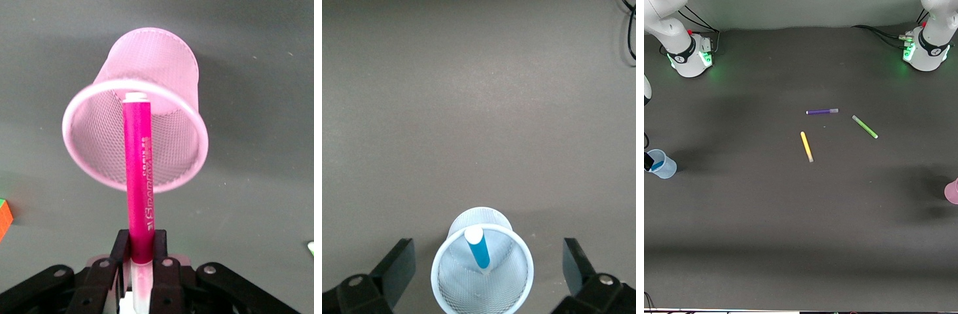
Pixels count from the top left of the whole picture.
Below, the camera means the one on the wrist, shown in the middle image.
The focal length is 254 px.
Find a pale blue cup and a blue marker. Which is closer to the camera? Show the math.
Pale blue cup: at (482, 301), depth ≈ 24.8 cm
Blue marker: at (480, 247), depth ≈ 21.6 cm
Comparison: 21.6 < 24.8
Closer to the camera: blue marker
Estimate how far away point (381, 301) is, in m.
0.087
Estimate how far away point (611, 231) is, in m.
0.339
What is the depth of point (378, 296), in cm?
9.1
